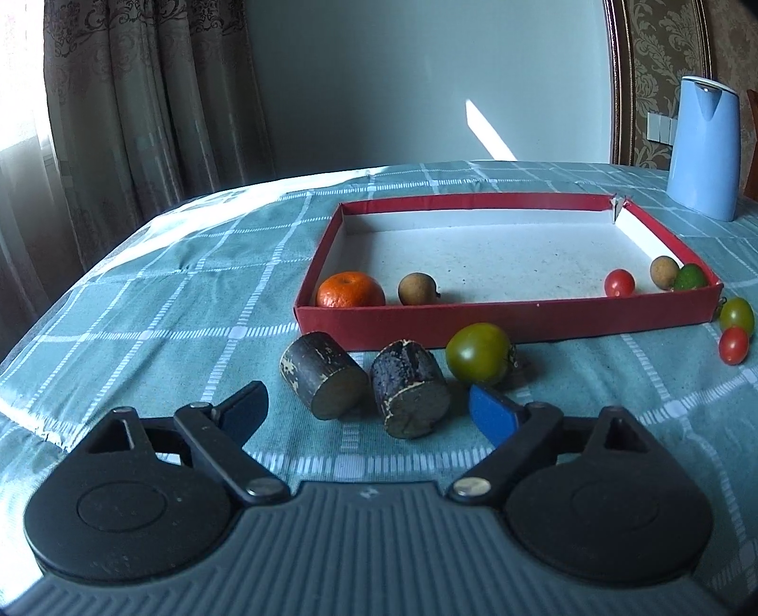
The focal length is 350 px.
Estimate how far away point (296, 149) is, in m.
1.225
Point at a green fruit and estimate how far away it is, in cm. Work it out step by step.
Position in the image: (477, 351)
Edge pixels: (445, 353), (509, 353)
Size in pixels = 509 - 445 = 64 px
Real size ≈ 3.3 cm
Depth = focal length · real size / size in pixels = 350 · 3.3 / 64 = 18.0 cm
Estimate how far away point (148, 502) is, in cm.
4.8
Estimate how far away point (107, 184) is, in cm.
67.8
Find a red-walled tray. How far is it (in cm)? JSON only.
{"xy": [535, 255], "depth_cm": 28.6}
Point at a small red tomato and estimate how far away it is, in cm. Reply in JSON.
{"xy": [619, 283], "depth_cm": 20.6}
